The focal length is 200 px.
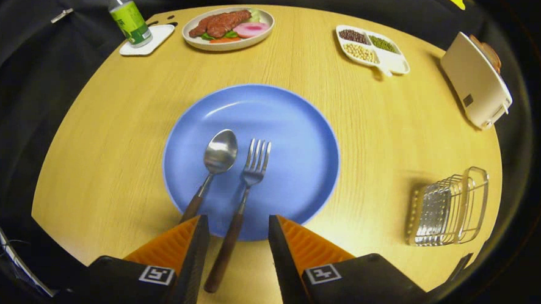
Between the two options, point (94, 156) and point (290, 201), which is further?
point (94, 156)

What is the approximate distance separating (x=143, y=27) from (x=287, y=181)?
50.1 cm

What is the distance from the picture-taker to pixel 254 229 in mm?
199

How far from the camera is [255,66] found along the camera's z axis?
31.9cm

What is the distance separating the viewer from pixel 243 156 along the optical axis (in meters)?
0.242

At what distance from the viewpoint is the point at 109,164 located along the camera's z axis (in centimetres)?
23.5

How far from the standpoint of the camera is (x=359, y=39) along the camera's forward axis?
1.169ft

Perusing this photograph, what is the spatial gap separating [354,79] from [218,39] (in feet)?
0.928

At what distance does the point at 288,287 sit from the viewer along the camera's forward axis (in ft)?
0.253

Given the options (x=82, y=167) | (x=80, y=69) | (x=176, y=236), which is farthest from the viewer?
(x=80, y=69)

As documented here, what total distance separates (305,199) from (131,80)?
1.311ft

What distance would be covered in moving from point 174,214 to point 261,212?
10.6 cm

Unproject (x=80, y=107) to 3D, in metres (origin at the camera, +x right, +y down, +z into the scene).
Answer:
(-0.418, -0.109, 0.283)

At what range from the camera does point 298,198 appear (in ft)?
0.717

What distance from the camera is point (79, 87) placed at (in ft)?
1.561

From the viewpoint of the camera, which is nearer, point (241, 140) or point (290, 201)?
point (290, 201)

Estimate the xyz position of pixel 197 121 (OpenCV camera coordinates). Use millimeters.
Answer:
(-96, -47, 251)
